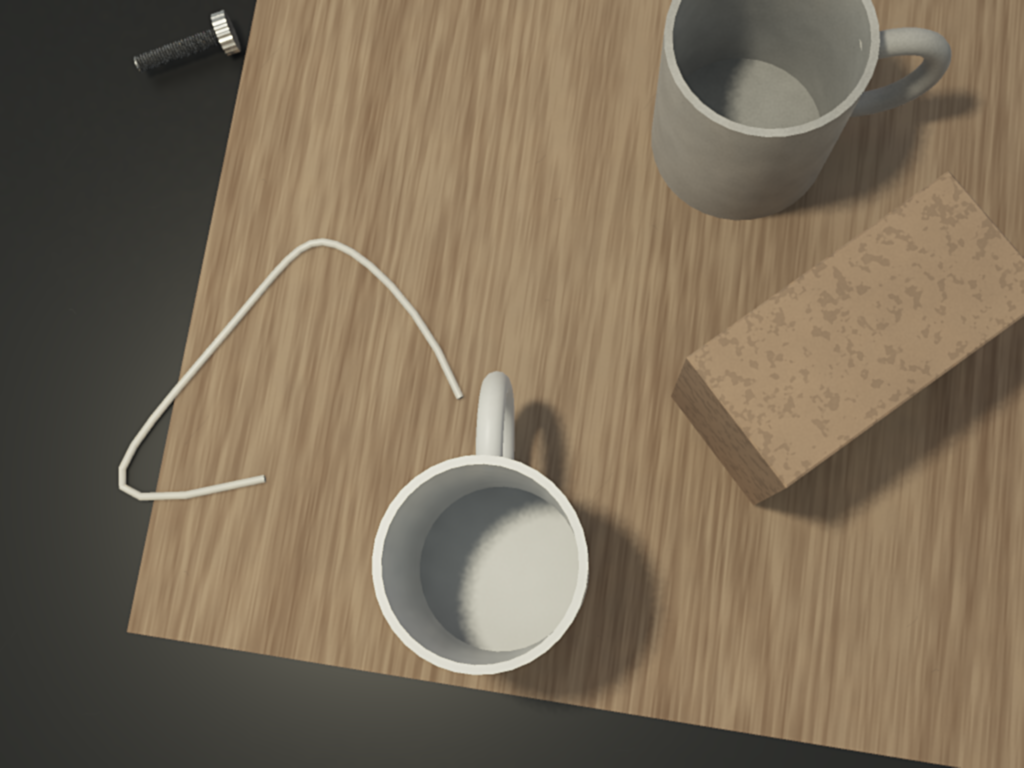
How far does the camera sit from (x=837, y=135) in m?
0.42

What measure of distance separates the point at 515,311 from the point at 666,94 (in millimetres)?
115

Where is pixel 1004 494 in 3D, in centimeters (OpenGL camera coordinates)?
(20.2, -4.5, -45.0)

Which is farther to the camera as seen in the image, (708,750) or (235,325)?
(235,325)

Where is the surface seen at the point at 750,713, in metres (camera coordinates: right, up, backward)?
(0.096, -0.132, -0.442)

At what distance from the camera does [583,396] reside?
470 millimetres

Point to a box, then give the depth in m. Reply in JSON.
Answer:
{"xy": [852, 338], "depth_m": 0.385}

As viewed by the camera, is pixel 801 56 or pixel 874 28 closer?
pixel 874 28

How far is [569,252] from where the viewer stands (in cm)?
48.3

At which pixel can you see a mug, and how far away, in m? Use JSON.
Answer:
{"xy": [481, 554], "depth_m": 0.457}

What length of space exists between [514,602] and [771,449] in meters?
0.13

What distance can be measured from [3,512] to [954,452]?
407 mm

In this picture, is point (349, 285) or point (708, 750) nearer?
point (708, 750)

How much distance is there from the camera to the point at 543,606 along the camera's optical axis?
0.45 meters

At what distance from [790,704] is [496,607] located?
0.12m

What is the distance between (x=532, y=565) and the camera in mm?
455

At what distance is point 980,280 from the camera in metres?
0.39

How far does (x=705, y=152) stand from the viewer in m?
0.42

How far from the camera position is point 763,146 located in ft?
1.31
